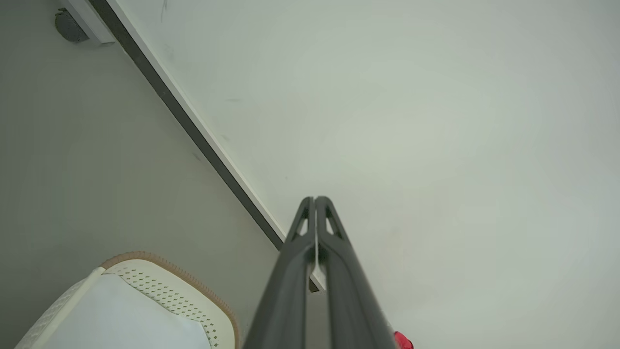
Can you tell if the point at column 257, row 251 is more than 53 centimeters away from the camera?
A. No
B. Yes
B
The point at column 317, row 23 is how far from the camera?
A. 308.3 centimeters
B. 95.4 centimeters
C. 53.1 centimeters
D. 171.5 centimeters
C
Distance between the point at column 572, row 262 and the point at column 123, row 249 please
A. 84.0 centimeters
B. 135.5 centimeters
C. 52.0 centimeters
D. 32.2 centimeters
B
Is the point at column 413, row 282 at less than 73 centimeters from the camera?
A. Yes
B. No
B
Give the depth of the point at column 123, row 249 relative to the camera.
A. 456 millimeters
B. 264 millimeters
A
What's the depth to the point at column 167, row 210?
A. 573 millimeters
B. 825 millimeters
A
